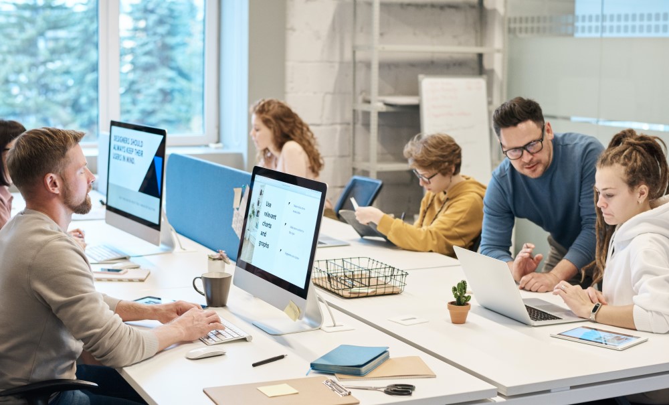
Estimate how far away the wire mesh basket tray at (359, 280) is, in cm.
242.2
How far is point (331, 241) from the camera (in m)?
3.148
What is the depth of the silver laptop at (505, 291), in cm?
208.6
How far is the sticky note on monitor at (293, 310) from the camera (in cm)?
187.8
